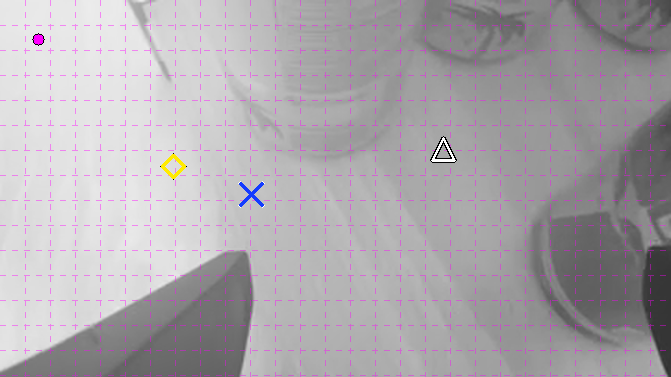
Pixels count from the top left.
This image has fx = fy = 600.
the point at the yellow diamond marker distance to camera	24.6cm
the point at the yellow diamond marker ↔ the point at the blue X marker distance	6.4cm
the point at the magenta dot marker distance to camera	26.3cm
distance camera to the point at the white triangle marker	20.0cm
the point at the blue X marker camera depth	19.5cm
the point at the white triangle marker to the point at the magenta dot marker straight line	17.9cm
